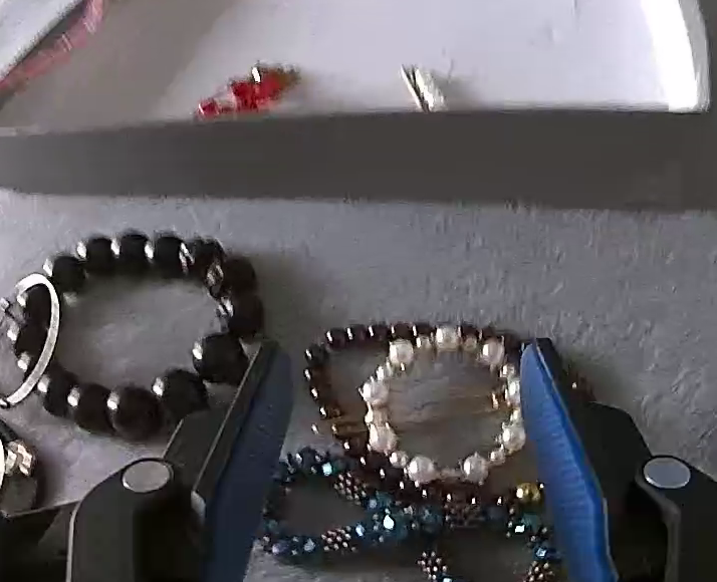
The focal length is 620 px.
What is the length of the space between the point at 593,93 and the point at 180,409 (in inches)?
6.61

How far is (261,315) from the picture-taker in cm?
17.3

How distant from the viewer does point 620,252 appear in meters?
0.160

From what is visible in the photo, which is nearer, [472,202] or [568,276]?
[568,276]

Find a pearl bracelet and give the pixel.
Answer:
[444, 404]

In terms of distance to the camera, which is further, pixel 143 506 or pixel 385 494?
pixel 385 494

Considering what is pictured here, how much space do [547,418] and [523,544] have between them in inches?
1.59

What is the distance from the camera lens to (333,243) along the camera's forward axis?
0.614 feet

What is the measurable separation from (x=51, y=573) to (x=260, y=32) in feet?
0.876

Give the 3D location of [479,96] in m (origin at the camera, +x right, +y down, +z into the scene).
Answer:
(0.043, -0.069, 0.211)

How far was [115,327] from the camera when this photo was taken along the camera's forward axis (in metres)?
0.189

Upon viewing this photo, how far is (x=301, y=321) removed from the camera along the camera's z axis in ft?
0.568

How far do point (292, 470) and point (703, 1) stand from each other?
0.834ft

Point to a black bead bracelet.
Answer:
(153,334)

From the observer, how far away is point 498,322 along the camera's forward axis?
15.8 centimetres

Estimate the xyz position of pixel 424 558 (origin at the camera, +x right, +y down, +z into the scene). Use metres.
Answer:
(0.013, 0.058, 0.124)

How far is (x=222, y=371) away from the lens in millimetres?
162

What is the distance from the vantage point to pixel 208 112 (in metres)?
0.222

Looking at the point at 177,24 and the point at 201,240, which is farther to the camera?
the point at 177,24
